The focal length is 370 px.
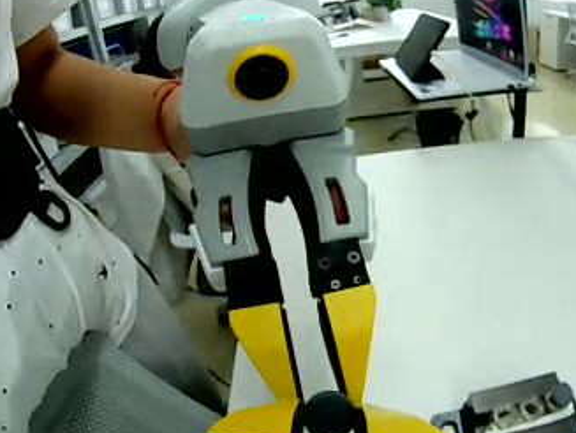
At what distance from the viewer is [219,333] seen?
3.761 ft

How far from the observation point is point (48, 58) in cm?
28.8

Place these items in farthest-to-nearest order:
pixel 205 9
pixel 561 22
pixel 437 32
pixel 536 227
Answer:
pixel 561 22, pixel 437 32, pixel 536 227, pixel 205 9

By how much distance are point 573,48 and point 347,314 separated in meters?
4.145

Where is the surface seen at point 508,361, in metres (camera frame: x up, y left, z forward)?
(-0.135, -0.202, 0.285)

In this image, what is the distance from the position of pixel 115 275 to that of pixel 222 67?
0.208m

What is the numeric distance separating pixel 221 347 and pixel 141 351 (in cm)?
85.9

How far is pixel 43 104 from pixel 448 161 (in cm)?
59.3

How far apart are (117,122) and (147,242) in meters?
0.636

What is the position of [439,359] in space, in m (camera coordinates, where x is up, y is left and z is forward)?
(-0.134, -0.140, 0.311)

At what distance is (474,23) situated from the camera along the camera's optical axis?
2.315ft

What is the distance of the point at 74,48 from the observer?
1.642 m

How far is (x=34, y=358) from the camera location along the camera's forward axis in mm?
174

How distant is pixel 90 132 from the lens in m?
0.305

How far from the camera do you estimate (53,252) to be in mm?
208

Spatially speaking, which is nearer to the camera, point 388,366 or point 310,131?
point 310,131

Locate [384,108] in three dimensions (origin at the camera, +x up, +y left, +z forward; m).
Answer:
(0.864, -0.758, 2.814)

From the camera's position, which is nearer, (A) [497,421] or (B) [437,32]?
(A) [497,421]

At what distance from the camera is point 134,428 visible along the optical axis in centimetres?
25.2

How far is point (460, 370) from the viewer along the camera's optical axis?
0.294 m

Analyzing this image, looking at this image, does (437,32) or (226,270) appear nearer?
(226,270)

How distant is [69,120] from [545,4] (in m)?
4.633

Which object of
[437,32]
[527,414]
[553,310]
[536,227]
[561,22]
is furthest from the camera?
[561,22]
